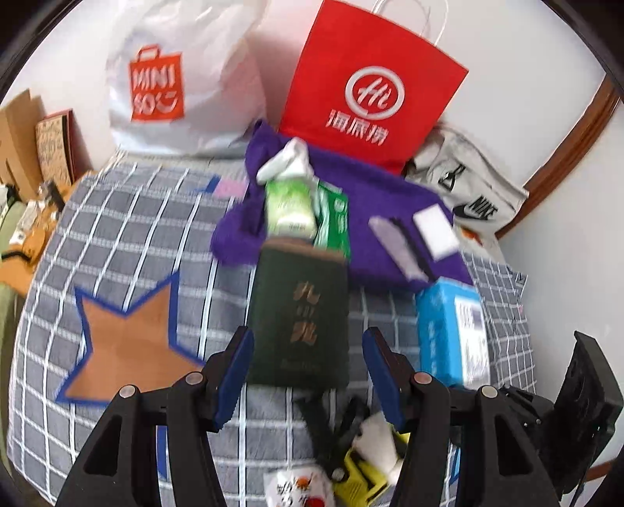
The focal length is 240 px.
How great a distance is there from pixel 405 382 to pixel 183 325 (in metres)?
0.194

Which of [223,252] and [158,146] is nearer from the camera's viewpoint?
[223,252]

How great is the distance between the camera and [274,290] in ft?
0.587

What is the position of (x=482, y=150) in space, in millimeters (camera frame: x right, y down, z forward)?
(327, -227, 319)

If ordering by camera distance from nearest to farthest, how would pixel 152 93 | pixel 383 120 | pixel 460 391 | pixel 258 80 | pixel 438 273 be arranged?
pixel 460 391 < pixel 152 93 < pixel 258 80 < pixel 383 120 < pixel 438 273

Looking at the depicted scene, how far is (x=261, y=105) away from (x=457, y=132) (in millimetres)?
330

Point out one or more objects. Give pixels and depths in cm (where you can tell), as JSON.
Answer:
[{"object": "yellow soft toy", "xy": [356, 478]}, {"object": "pale mask pack", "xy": [394, 245], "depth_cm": 30.2}, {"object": "dark green box", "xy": [303, 308], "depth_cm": 17.8}, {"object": "blue box", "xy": [453, 332], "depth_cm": 22.6}, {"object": "white sponge", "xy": [437, 229], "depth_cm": 33.4}, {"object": "red paper bag", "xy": [370, 81], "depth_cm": 24.1}]

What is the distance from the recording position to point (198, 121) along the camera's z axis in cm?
22.8

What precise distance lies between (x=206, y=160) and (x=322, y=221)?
0.636 feet

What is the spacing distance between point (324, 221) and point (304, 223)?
0.123 ft

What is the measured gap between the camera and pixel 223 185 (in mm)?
290

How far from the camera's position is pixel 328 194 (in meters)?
0.313

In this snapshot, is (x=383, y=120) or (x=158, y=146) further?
(x=383, y=120)

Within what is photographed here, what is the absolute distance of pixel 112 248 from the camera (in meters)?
0.200

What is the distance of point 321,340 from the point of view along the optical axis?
0.559 feet

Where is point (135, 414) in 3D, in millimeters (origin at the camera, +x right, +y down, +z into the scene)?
(-57, 47, 53)

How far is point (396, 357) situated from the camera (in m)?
0.087

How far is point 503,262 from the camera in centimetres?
47.7
